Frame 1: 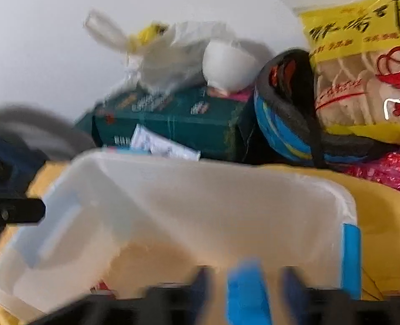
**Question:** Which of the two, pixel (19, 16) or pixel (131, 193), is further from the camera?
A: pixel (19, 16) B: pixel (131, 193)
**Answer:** A

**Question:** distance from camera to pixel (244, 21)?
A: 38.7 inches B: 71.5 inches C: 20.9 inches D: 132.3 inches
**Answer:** C

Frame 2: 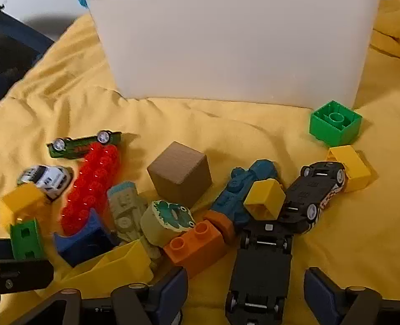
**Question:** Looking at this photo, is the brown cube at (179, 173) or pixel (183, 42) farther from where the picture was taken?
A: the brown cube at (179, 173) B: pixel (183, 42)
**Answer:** B

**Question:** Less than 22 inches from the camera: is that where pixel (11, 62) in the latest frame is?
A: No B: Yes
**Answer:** A

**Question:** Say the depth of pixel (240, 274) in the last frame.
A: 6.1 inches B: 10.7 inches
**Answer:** A

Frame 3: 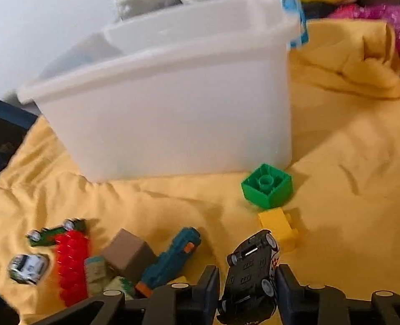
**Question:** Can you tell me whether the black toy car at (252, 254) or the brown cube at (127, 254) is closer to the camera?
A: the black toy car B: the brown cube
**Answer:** A

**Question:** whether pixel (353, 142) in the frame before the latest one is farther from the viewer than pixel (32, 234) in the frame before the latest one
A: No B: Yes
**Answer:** B

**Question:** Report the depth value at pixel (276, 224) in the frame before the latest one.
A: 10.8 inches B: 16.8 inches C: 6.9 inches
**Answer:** C

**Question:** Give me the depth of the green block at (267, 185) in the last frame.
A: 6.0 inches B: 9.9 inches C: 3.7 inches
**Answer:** B

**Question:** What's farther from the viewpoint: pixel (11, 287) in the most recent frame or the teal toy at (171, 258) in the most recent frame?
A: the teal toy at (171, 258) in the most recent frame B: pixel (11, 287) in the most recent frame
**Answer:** B

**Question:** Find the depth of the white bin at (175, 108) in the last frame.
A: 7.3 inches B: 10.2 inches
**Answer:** B

